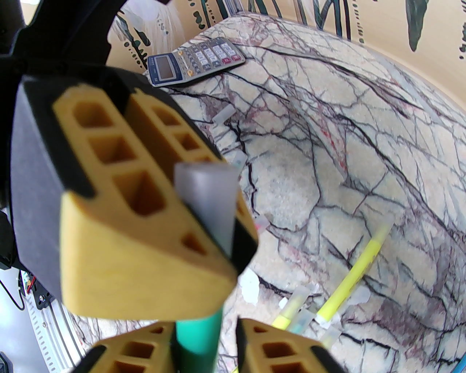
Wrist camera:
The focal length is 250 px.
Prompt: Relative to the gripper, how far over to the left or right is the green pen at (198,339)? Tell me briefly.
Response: It comes to 0.6 cm left.

